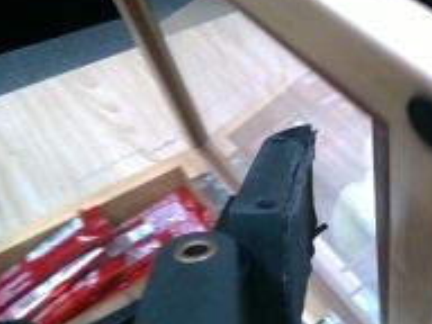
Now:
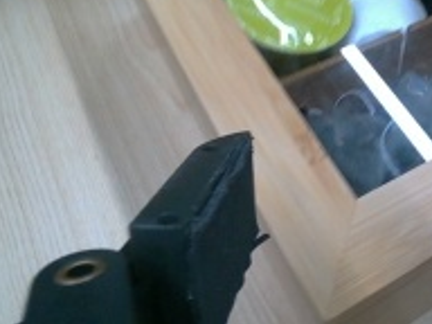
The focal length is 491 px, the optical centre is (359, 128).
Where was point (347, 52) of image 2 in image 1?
out of view
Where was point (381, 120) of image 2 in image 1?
out of view
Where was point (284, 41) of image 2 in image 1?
out of view
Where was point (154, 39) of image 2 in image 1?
out of view
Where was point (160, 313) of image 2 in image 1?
on the gripper
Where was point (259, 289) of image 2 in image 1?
out of view
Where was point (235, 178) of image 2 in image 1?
on the gripper
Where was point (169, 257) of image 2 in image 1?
on the gripper
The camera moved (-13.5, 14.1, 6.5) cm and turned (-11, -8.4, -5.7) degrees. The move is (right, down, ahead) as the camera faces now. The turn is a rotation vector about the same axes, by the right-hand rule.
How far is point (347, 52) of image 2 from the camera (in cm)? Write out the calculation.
In image 1: out of view, so can't triangulate
Estimated depth ≈ 17.9 cm
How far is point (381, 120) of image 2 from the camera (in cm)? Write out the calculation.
In image 1: out of view, so can't triangulate
Estimated depth ≈ 17.7 cm
